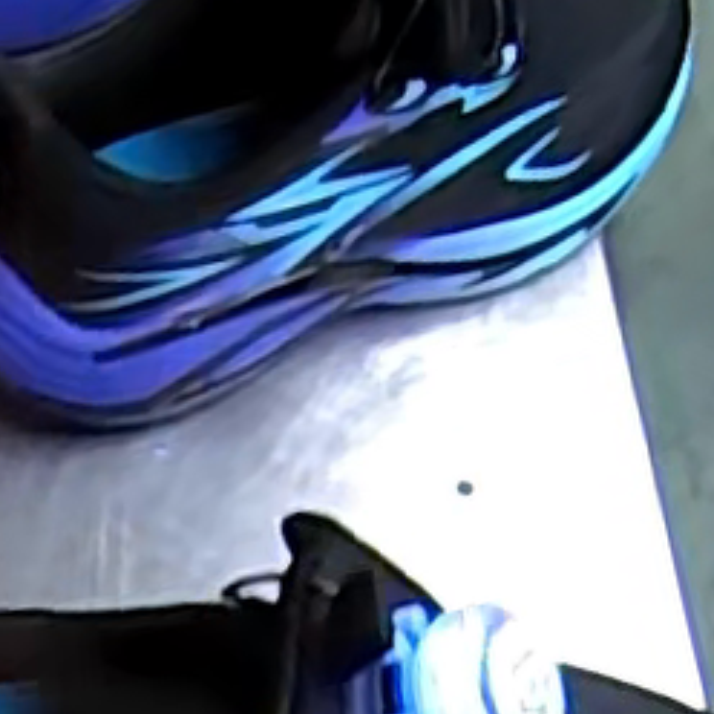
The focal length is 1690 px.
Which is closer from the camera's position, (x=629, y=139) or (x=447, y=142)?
(x=447, y=142)

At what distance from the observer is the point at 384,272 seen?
1.479ft

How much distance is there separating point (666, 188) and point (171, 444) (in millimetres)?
181

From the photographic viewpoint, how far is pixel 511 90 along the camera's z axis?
1.458 ft

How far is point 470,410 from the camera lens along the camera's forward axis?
0.464 metres

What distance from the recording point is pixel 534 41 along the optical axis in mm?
455

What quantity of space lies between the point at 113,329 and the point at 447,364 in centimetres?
10.2

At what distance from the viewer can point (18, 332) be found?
41.3 cm

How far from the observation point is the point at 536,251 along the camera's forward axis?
0.477 metres

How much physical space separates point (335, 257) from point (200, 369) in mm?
45

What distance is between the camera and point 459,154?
443 millimetres

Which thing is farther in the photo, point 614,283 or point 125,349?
point 614,283

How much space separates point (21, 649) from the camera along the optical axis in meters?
0.339

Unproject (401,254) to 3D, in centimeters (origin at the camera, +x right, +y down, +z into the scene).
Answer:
(1.2, -2.7, 45.1)

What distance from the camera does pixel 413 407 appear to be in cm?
46.0

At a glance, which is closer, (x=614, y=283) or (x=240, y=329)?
(x=240, y=329)

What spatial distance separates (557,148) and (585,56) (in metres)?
0.027

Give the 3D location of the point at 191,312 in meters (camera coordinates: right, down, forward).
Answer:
(-0.041, -0.011, 0.418)

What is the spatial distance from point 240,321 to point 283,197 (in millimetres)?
38

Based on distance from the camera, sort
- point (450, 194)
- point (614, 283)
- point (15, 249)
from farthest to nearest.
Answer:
point (614, 283), point (450, 194), point (15, 249)

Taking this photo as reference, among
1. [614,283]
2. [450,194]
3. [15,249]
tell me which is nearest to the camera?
[15,249]

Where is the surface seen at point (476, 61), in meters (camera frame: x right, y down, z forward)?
(0.029, -0.072, 0.412)

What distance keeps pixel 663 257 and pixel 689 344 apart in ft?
0.093
